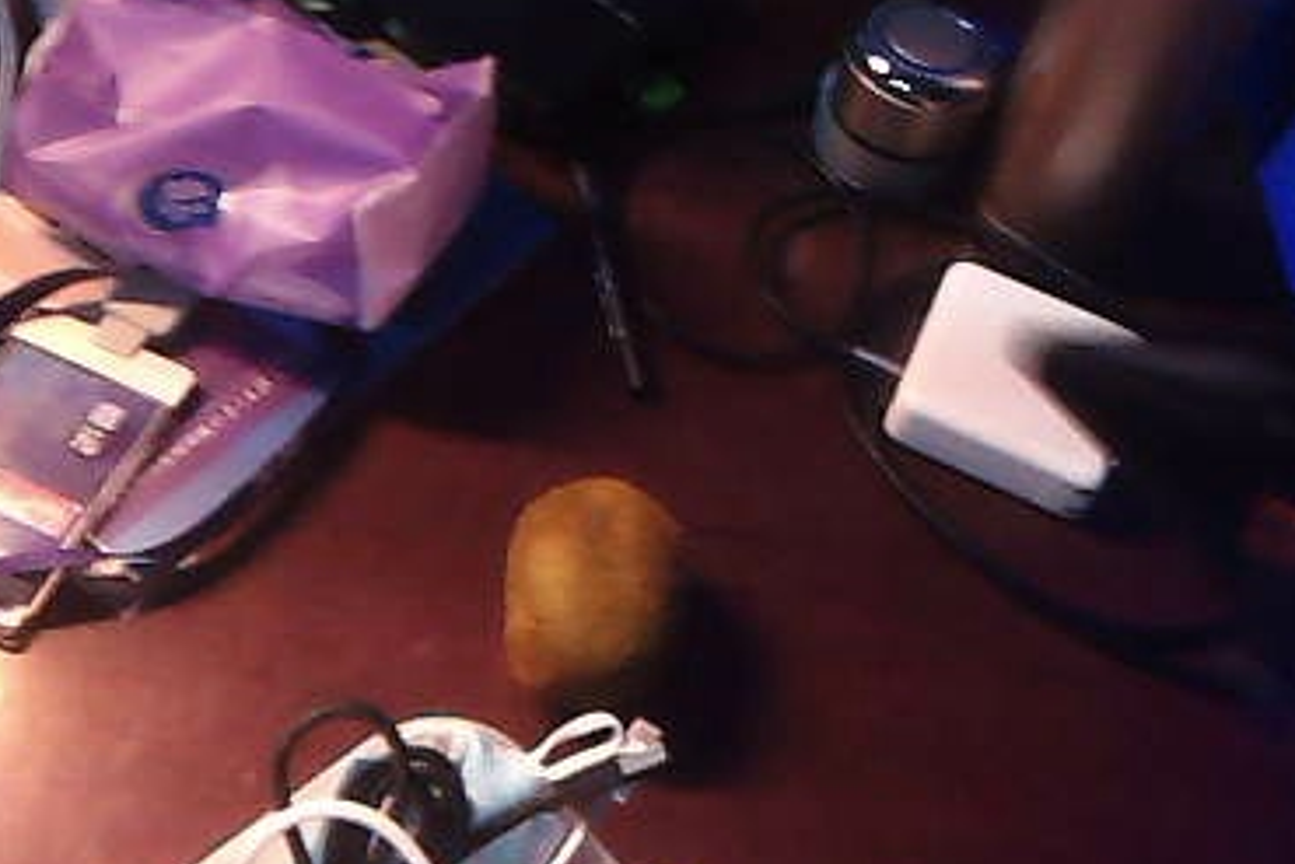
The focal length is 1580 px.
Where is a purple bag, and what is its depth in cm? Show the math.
Position in the image: (253, 159)
Edge pixels: (31, 52), (460, 223)
Apparent span = √((460 − 31)² + (223 − 52)²) = 462 px
Real span ≈ 14.9 cm
Depth = focal length × real span / apparent span = 1580 × 14.9 / 462 = 51.0 cm
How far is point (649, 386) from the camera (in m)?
0.59
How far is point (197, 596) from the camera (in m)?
0.51
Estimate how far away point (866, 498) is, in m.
0.57
